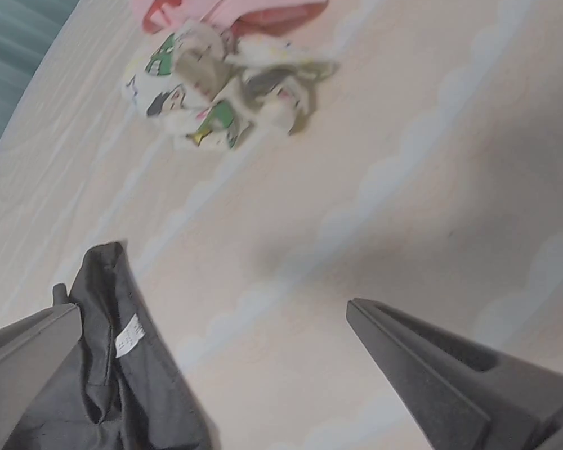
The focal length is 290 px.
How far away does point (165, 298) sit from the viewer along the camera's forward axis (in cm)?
19.0

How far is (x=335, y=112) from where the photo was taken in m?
0.153

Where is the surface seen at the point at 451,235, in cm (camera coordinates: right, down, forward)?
(7.1, 0.7, 11.9)

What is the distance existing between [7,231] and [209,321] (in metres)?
0.594

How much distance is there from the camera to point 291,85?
140 mm

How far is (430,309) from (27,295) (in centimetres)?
46.7

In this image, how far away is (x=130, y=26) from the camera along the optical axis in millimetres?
322

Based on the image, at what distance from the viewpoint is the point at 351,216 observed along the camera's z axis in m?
0.141

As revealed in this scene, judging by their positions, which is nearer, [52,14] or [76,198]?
[76,198]

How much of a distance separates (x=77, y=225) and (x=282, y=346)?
0.863 feet

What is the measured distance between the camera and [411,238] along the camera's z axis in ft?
0.416

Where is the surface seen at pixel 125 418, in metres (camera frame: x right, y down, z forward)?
(-0.093, 0.134, 0.163)

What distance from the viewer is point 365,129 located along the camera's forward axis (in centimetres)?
14.3

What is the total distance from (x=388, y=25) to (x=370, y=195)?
99mm

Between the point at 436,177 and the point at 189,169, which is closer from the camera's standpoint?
the point at 436,177

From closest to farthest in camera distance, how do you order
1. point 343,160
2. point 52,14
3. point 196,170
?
point 343,160 < point 196,170 < point 52,14

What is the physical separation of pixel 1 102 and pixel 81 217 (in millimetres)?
1572

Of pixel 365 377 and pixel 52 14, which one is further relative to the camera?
pixel 52 14

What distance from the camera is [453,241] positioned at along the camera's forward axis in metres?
0.118

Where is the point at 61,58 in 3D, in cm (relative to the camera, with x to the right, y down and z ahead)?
(-57.8, -43.5, 54.5)

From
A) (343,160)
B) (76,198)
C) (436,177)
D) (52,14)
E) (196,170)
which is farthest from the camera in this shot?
(52,14)

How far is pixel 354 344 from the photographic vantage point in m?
0.130

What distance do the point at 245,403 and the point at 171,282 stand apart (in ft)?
0.291
